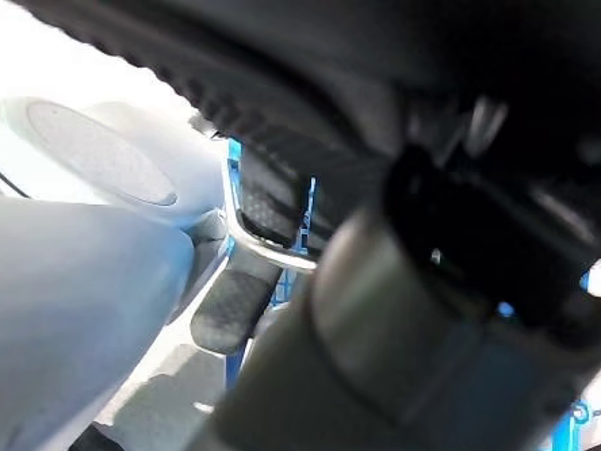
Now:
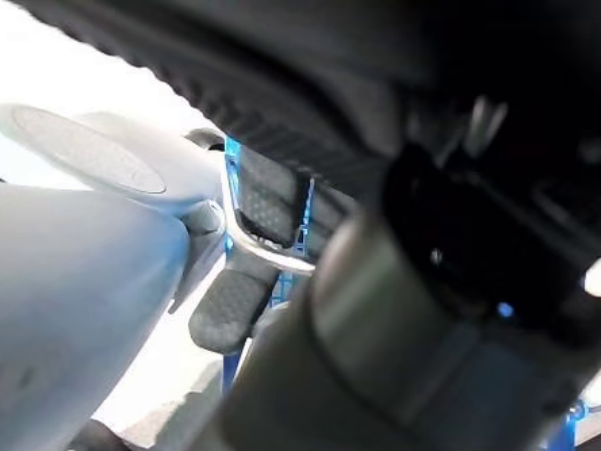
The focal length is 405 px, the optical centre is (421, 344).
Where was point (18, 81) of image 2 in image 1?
[22, 31]
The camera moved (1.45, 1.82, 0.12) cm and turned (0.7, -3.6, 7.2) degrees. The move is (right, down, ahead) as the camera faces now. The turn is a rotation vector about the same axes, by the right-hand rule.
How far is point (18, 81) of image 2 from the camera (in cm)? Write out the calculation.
In image 1: (22, 31)
Lens distortion: too large to triangulate
Depth by eye ≈ 36.5 cm
